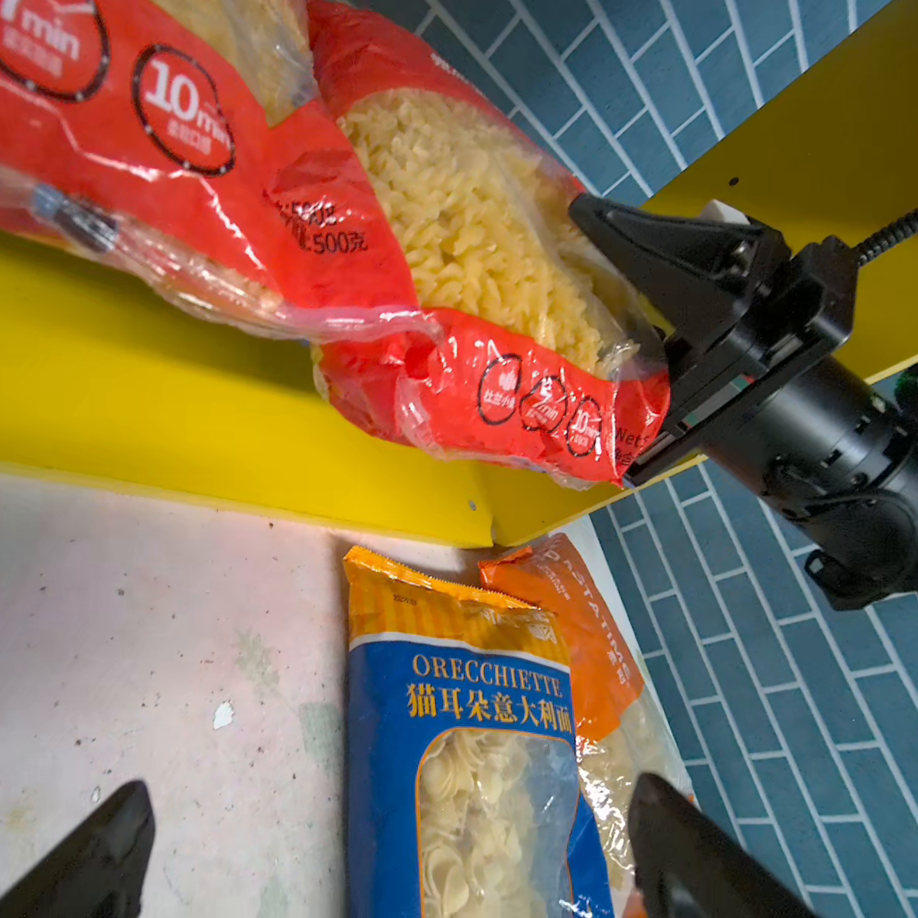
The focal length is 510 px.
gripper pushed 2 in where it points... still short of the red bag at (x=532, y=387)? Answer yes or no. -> Yes
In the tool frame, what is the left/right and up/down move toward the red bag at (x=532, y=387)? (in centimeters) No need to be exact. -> 5 cm right; 4 cm up
